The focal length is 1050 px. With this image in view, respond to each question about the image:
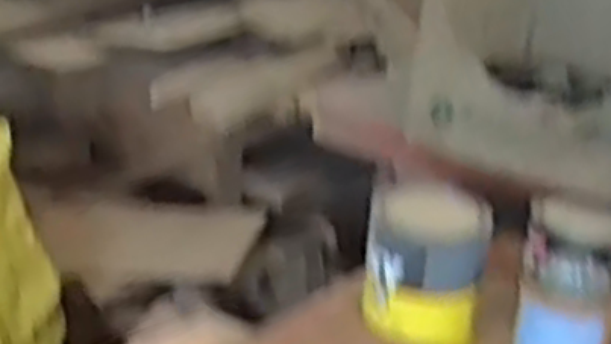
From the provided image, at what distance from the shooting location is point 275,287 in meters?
2.139

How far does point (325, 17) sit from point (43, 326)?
0.874m

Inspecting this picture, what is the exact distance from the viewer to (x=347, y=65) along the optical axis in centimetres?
229.1

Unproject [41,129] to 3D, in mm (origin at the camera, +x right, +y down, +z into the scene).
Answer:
(-623, -100, 2570)

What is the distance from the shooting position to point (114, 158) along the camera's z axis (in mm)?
2552

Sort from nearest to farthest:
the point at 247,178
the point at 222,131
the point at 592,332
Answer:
the point at 592,332 < the point at 222,131 < the point at 247,178

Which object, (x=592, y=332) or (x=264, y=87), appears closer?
(x=592, y=332)

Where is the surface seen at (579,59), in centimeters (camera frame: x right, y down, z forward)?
(32.9, -13.5, 124.3)

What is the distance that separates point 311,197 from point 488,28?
113.8 centimetres

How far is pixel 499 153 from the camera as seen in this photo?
962 mm

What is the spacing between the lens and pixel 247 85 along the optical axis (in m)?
2.148

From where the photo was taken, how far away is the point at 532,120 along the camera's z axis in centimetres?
94.3

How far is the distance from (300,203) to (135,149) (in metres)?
0.425

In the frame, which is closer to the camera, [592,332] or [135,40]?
[592,332]

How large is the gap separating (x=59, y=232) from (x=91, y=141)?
250 mm

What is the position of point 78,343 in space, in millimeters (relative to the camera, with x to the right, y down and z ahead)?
(-440, 333, 2082)

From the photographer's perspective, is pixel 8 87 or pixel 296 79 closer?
pixel 296 79

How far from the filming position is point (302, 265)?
2.108m

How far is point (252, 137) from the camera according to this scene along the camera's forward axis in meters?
2.354

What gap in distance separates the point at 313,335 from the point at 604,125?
1.124 ft

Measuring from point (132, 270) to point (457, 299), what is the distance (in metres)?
1.528

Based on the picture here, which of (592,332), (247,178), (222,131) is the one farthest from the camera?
(247,178)

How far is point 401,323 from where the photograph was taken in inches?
35.74
